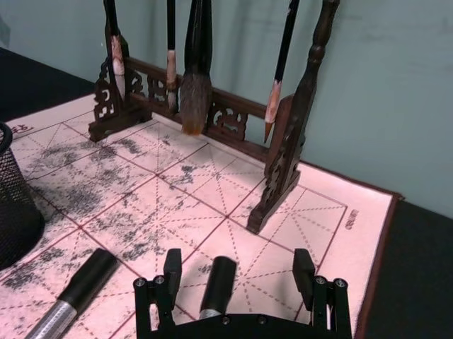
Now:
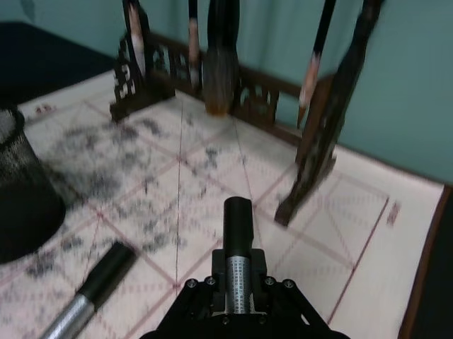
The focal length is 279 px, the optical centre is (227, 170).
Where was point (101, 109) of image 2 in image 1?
[79, 129]
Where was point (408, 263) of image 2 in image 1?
[364, 260]
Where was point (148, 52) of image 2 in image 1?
[128, 77]
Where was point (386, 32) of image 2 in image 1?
[336, 65]
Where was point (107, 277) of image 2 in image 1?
[89, 284]
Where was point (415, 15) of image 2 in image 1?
[357, 52]
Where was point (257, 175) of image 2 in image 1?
[230, 188]
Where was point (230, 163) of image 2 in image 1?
[205, 178]
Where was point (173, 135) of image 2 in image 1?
[150, 154]
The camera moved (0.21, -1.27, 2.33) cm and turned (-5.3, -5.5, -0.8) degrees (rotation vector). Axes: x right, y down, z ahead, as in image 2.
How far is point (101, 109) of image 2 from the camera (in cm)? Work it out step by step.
Same point in image 1: (79, 129)
Lens distortion: small
Without the rotation = (79, 129) rotated by (5.3, 5.5, 0.8) degrees = (110, 103)
Parallax in x = 110 - 101 = 9 px, too small to triangulate
Depth ≈ 36.1 cm
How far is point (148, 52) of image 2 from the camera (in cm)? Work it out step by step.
Same point in image 1: (128, 77)
Lens distortion: small
Without the rotation = (128, 77) rotated by (5.3, 5.5, 0.8) degrees = (156, 49)
Parallax in x = 156 - 148 = 8 px, too small to triangulate
Depth ≈ 32.9 cm
